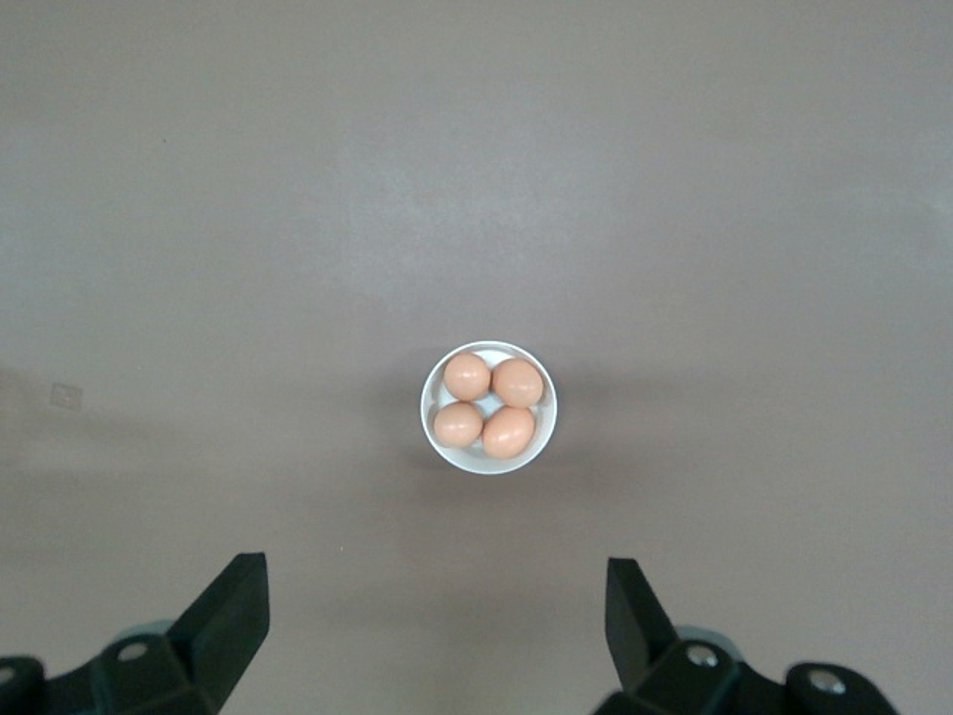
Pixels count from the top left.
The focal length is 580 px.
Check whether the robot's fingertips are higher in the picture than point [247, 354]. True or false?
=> False.
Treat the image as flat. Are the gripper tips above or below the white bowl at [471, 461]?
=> The gripper tips appear below the white bowl at [471, 461] in the image.
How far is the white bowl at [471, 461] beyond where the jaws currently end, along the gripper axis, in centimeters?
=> The white bowl at [471, 461]: 35.2 centimeters.
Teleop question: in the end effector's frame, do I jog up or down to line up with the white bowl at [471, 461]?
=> Move the gripper down.
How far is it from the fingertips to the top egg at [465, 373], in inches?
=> roughly 13.2 inches
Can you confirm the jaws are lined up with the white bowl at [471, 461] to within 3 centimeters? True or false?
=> False
